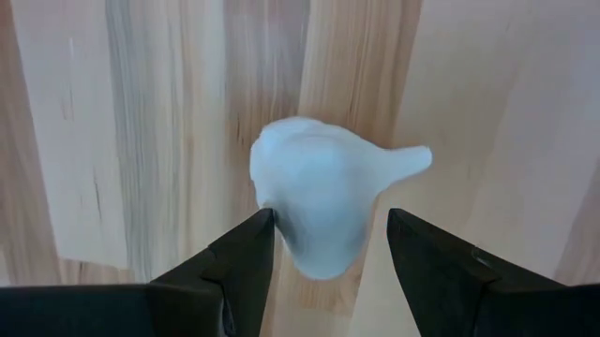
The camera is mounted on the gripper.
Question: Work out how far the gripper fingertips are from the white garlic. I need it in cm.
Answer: 0.7 centimeters.

